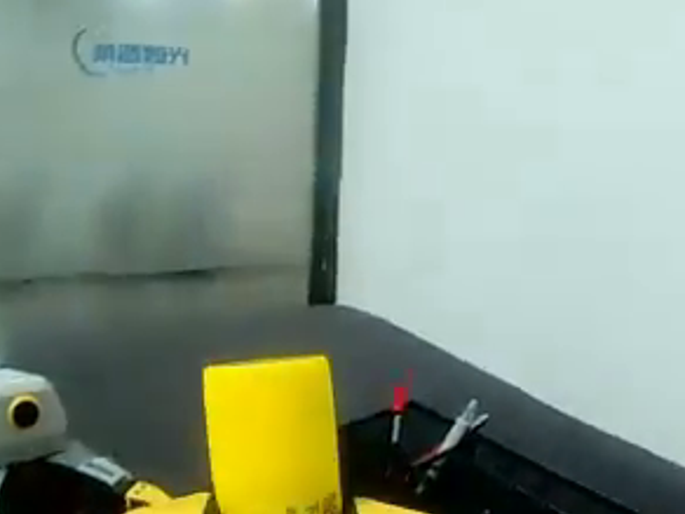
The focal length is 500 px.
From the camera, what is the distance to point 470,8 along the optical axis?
0.717 metres

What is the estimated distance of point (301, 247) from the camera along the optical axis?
1.151 m

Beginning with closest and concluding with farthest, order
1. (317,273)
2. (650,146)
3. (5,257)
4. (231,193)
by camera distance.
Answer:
(650,146) → (5,257) → (231,193) → (317,273)

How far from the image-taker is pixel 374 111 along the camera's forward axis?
0.986 m

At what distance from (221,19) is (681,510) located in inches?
44.67

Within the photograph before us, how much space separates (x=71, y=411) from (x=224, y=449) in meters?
0.547

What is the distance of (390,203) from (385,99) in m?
0.207

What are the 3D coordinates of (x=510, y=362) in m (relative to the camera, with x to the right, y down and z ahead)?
(0.254, 0.155, 0.705)

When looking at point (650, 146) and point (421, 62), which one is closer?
point (650, 146)

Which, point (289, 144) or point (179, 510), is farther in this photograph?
point (289, 144)

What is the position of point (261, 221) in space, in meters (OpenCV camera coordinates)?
(-0.179, -0.079, 1.091)

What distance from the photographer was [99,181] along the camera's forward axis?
903 millimetres

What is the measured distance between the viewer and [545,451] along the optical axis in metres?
0.510

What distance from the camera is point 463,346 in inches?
31.32

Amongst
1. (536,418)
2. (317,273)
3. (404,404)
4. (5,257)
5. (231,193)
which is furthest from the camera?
(317,273)

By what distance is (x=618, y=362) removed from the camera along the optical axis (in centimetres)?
54.2

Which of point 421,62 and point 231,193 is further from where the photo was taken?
point 231,193

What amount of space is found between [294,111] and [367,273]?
39.6cm

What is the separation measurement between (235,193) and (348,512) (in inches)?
39.01

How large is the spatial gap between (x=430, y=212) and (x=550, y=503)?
2.065 ft

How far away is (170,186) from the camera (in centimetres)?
97.8

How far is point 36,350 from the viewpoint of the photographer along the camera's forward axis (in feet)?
2.299

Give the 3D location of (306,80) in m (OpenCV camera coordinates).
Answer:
(-0.077, -0.402, 1.080)
